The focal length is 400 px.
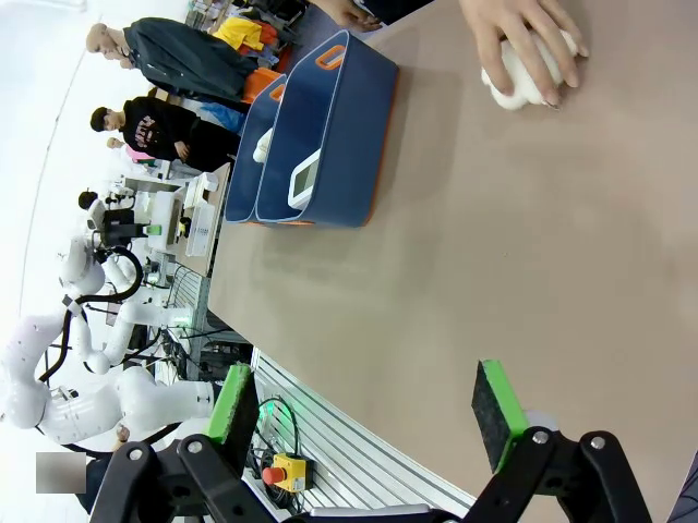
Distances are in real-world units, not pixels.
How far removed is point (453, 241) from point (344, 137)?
0.622ft

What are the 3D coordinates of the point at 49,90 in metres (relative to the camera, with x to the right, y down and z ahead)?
(-3.884, -2.316, 3.672)

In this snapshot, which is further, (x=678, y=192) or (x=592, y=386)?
(x=592, y=386)

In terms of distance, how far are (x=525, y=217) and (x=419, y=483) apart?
447 mm

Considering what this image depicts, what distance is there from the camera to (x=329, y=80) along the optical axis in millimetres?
626

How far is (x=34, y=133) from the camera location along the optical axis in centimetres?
366.4

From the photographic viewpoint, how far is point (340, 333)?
1.754ft

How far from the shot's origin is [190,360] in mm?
1992

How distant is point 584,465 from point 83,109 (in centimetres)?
567.2

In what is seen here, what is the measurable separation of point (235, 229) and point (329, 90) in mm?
516

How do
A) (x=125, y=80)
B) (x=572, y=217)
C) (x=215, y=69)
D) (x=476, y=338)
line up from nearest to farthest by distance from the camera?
(x=572, y=217), (x=476, y=338), (x=215, y=69), (x=125, y=80)

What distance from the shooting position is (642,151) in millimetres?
235

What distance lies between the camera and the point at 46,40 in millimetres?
3458

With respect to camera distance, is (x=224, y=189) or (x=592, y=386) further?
(x=224, y=189)

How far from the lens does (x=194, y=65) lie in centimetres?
155.6

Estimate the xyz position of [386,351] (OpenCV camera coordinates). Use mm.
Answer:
(43, 95, 451)

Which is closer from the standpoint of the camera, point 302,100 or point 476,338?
point 476,338

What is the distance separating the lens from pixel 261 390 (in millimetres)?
1083

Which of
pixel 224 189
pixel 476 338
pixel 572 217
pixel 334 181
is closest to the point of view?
pixel 572 217

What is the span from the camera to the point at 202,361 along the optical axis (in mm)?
2125

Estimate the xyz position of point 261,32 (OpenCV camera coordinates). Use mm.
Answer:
(-537, -1441, 2057)

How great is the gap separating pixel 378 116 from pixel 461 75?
0.129 m

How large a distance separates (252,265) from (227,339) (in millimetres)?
1481
